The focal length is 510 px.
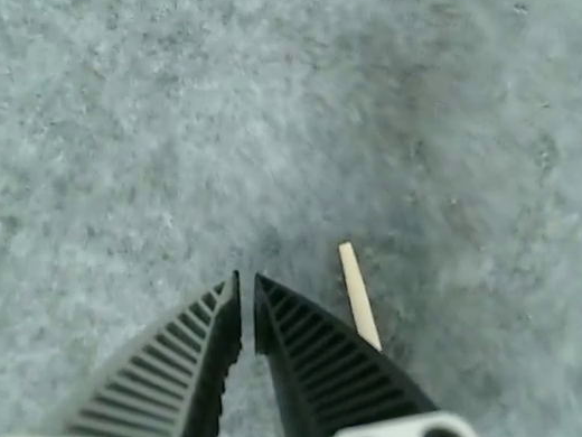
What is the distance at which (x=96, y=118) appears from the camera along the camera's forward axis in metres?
0.174

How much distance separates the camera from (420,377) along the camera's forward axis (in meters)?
0.172

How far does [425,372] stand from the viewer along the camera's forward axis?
17.2 cm

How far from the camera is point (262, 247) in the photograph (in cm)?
17.3

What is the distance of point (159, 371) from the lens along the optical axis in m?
0.093

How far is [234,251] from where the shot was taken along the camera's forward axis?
17.3 centimetres

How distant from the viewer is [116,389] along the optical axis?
0.294ft

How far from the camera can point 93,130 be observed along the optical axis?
0.572ft

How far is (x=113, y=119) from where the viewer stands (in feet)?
0.572
